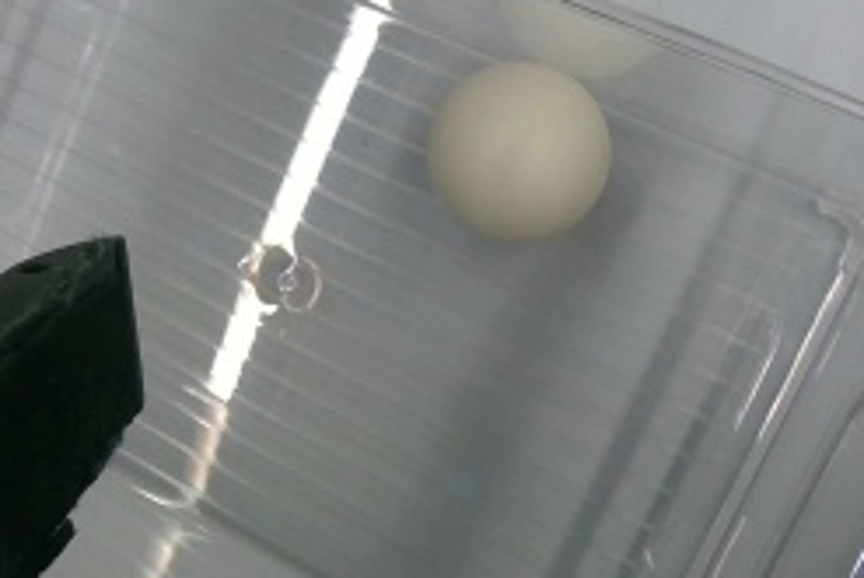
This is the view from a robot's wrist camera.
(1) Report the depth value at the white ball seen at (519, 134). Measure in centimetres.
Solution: 16.9cm
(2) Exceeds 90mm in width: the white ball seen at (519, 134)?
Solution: No
